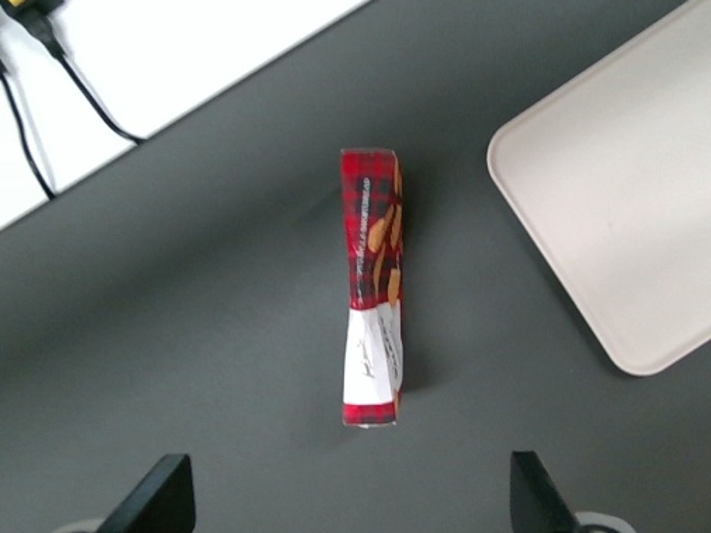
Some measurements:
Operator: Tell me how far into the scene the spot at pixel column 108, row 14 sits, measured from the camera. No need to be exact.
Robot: 21 in.
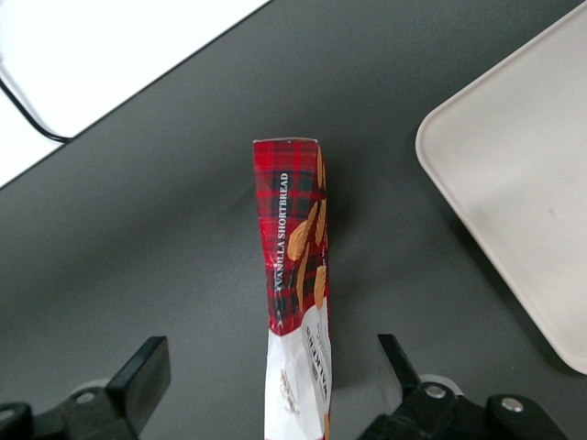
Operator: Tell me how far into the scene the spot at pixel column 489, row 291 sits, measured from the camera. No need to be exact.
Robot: 12 in.
